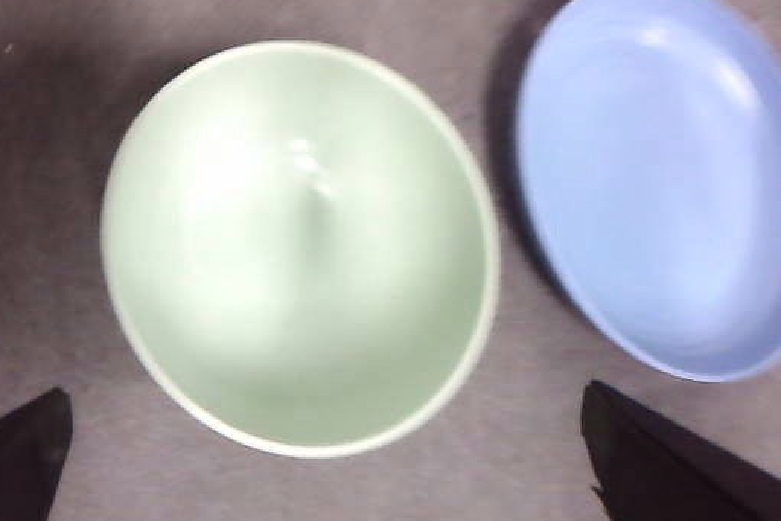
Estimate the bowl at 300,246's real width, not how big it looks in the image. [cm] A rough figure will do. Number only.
14
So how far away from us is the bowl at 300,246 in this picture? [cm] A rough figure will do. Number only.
28
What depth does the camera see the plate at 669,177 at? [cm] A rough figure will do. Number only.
36
